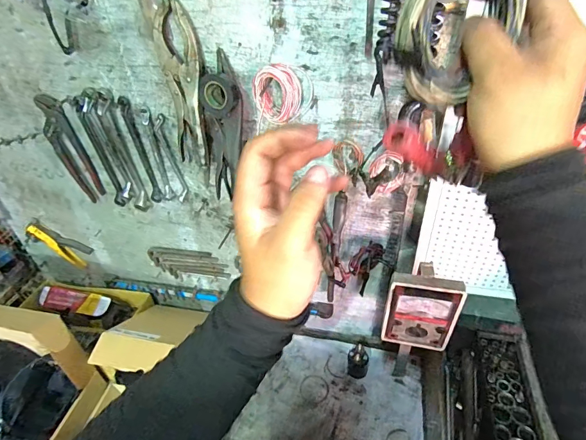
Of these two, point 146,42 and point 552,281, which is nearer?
point 552,281

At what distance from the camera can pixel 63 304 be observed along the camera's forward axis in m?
1.032

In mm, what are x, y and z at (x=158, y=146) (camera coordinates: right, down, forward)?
(-260, -141, 715)

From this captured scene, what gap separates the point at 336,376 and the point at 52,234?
81.9 centimetres

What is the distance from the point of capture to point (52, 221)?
967mm

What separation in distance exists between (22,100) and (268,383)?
0.823 meters

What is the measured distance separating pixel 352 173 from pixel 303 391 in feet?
1.891

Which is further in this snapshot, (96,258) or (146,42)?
(96,258)

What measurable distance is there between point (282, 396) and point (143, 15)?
0.837 meters

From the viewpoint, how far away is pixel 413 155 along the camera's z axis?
0.840 feet

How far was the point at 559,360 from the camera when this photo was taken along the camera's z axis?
21.1 cm

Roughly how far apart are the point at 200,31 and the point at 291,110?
0.587 feet

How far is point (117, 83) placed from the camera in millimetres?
653

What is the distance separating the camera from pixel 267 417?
0.863 meters

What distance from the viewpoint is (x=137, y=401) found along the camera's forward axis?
268 mm

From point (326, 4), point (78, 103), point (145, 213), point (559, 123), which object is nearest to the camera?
point (559, 123)

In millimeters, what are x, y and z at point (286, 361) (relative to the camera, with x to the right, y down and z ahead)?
(-16, 371, 968)

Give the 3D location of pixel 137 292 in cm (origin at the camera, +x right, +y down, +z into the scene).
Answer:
(-44.3, 20.7, 106.0)

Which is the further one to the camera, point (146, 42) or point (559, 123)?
point (146, 42)

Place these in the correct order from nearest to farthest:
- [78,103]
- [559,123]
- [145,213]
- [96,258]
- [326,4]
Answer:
[559,123] → [326,4] → [78,103] → [145,213] → [96,258]

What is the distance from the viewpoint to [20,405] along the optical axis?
0.866 metres

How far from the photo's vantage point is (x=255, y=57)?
1.862ft

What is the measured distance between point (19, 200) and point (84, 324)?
0.372 metres
